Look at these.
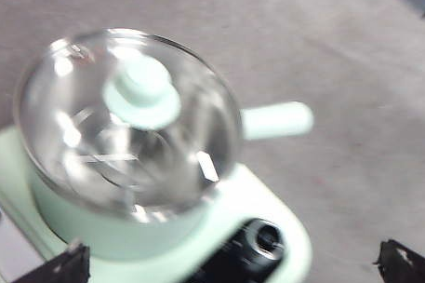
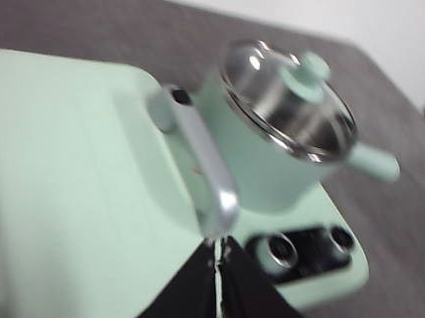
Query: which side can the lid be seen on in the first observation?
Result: left
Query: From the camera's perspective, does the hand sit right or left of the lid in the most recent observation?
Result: left
